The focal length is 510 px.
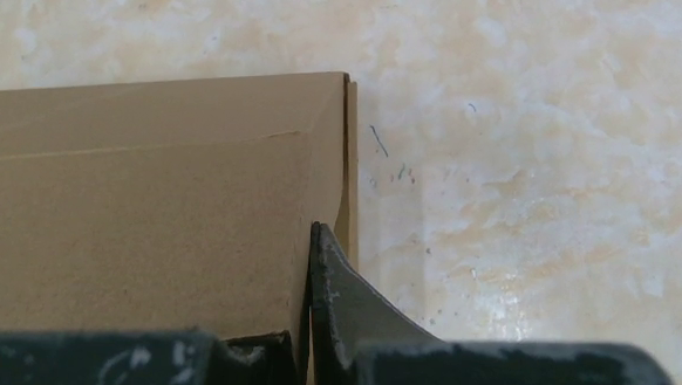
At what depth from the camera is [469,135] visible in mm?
336

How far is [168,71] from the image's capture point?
362 mm

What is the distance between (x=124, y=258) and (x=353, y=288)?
45 millimetres

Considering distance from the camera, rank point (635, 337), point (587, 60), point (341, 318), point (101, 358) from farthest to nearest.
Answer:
1. point (587, 60)
2. point (635, 337)
3. point (341, 318)
4. point (101, 358)

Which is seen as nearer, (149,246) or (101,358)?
(101,358)

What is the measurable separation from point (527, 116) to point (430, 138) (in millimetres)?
65

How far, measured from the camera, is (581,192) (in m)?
0.32

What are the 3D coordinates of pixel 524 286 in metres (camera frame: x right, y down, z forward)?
(0.112, 0.057, 0.317)

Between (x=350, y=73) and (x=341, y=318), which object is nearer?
(x=341, y=318)

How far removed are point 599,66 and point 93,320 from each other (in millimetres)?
346

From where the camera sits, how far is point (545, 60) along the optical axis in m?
0.34

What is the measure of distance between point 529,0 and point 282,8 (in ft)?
0.57

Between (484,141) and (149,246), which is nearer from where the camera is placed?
(149,246)

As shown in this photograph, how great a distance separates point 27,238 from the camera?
0.10 metres

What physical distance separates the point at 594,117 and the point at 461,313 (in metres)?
0.15

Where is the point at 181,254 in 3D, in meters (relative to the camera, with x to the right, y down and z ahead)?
(-0.031, 0.012, 0.098)

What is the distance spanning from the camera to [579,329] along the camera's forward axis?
0.31 metres

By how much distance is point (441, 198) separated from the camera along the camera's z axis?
33.1 centimetres

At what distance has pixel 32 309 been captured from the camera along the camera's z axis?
9.1 centimetres

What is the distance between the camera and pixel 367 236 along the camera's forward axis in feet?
1.08

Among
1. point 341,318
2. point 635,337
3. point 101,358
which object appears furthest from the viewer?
point 635,337

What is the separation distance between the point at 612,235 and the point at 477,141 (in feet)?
0.33

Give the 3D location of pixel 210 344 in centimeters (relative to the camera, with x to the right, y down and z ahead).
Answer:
(-0.9, 1.0, 3.5)
